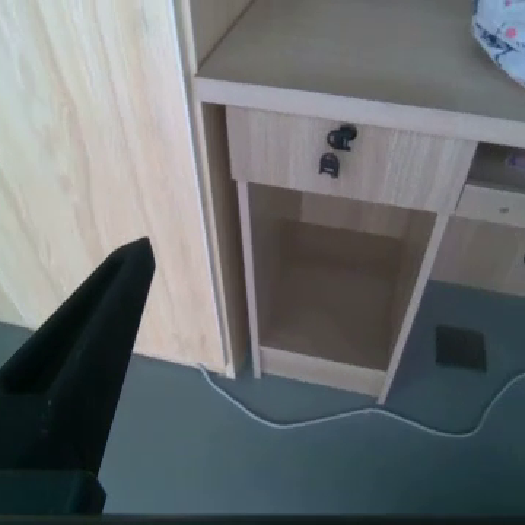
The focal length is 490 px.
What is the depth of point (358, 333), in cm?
98.4
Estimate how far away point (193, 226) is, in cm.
69.5
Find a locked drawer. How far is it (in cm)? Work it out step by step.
Pixel: (401, 168)
Endpoints: (229, 142), (464, 178)
Apparent span = sqrt((464 - 229)**2 + (178 - 142)**2) = 238 px
Physical span ~ 28.3 cm
Depth = focal length * physical span / apparent span = 490 * 28.3 / 238 = 58.3 cm
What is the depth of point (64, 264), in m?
0.83
